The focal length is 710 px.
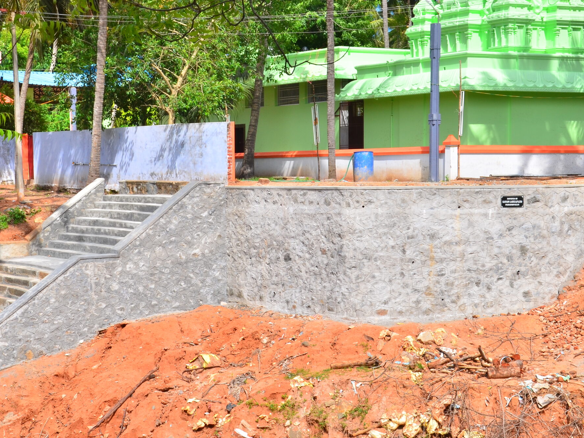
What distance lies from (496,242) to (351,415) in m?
4.24

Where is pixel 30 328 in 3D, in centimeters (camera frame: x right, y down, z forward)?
(-400, 167, 1067)

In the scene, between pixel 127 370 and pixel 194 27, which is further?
pixel 127 370

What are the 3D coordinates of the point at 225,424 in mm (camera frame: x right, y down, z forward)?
(-851, 2628, 9043)

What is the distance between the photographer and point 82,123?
2163cm

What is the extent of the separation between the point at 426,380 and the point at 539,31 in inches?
516

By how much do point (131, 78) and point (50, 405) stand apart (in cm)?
1004

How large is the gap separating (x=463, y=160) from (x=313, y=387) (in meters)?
9.25

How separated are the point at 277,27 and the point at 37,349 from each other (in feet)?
40.3

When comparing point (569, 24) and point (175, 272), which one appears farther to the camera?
point (569, 24)

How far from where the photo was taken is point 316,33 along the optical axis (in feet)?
84.9

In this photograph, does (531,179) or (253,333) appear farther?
(531,179)

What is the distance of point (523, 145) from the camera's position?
17.5 meters

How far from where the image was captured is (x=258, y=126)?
22.8 metres

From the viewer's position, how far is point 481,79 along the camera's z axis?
678 inches

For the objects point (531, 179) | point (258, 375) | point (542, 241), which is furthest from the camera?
point (531, 179)

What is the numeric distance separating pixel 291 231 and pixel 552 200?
433cm

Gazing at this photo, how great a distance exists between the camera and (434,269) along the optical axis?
11.4m

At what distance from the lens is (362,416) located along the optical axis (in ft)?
29.0

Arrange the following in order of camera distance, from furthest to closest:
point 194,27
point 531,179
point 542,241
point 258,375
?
1. point 531,179
2. point 542,241
3. point 258,375
4. point 194,27

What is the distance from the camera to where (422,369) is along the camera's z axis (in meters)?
9.64

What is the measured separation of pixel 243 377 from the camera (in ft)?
32.6

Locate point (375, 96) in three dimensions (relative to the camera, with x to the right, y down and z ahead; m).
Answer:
(2.18, -3.21, 18.80)
